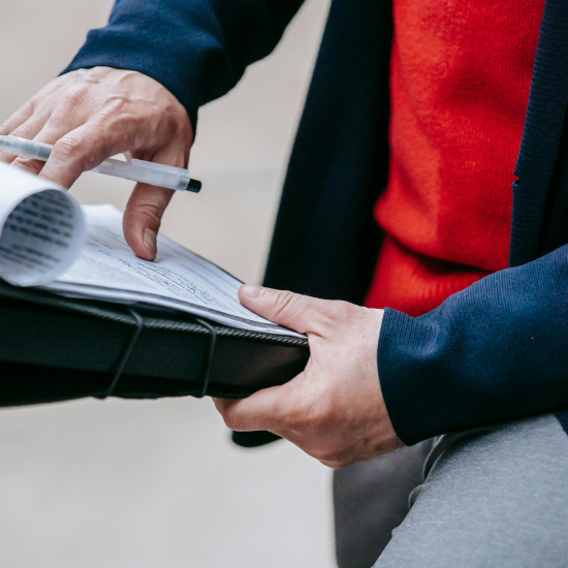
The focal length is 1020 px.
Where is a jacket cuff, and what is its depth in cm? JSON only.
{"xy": [410, 376], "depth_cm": 60.9}
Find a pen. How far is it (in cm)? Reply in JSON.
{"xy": [106, 166], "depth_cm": 70.6}
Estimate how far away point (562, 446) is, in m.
0.591
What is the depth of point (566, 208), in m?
0.630
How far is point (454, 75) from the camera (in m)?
0.678
